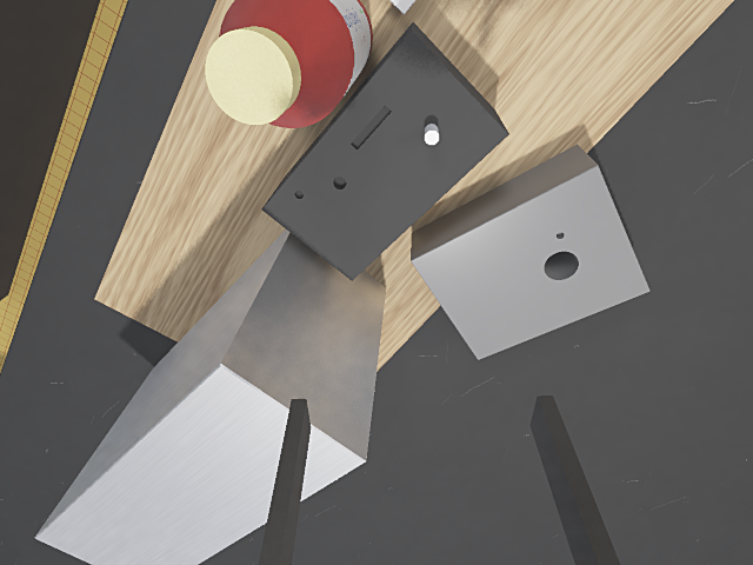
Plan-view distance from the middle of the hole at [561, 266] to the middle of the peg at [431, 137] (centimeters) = 13.0
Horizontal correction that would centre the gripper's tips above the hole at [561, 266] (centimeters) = 11.0
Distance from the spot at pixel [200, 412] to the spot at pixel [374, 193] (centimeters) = 15.4
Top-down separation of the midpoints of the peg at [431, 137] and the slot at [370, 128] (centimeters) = 3.4
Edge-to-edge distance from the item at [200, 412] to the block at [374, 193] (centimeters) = 1.7
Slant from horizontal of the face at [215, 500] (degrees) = 0
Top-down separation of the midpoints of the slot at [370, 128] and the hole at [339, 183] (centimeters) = 3.7
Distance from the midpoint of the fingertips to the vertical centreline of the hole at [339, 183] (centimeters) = 4.9
